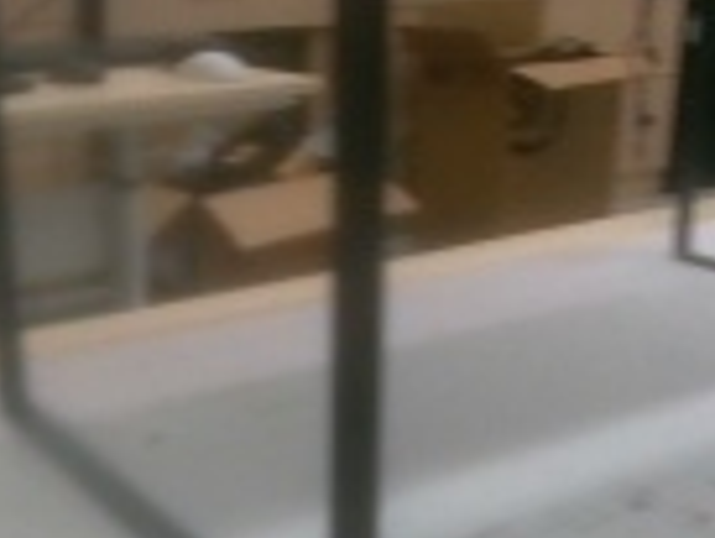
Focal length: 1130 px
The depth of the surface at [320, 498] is 32 centimeters.
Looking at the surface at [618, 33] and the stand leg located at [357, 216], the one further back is the surface at [618, 33].
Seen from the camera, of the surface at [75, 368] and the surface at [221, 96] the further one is the surface at [221, 96].
